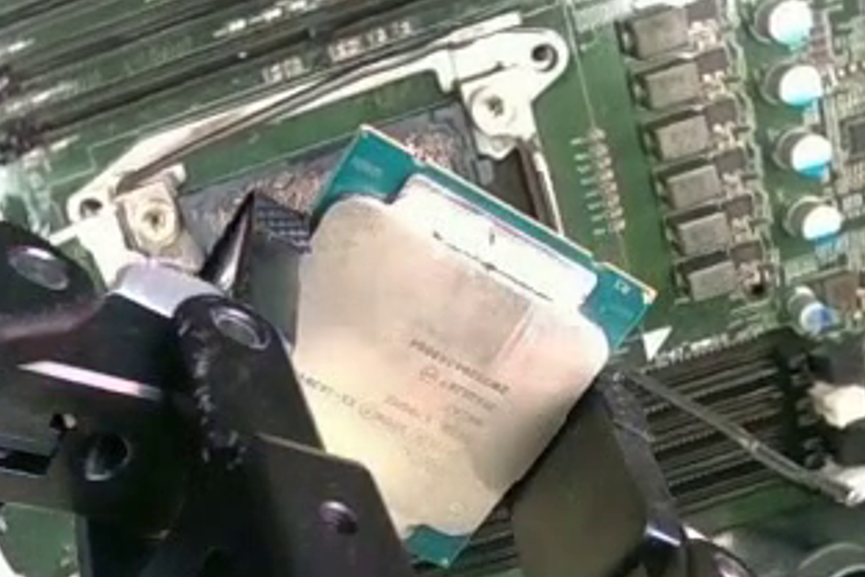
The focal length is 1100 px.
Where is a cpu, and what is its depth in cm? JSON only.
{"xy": [457, 374], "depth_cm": 14.9}
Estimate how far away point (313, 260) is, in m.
0.141
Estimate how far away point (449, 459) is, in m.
0.156
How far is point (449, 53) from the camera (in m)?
0.210
